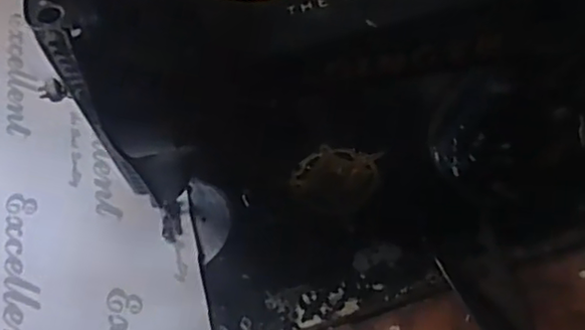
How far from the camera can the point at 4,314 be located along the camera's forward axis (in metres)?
0.40

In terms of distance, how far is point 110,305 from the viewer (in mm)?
389

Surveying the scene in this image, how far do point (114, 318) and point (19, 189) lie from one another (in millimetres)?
113

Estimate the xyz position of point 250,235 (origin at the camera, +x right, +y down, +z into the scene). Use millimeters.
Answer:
(-23, 43, 406)

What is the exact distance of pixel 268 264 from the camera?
39.6 cm

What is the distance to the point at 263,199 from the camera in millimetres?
418

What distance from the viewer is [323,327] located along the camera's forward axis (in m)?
0.38

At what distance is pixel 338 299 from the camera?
1.247ft

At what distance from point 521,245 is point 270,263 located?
0.509 feet

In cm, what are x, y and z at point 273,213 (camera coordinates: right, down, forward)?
(-0.9, 3.0, 41.3)

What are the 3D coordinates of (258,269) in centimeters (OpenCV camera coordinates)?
(-1.8, 6.2, 39.5)

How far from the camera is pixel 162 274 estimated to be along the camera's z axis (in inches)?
15.54

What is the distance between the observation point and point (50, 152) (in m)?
0.44

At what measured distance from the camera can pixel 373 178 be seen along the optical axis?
1.369 feet

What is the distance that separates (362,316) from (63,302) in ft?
0.56
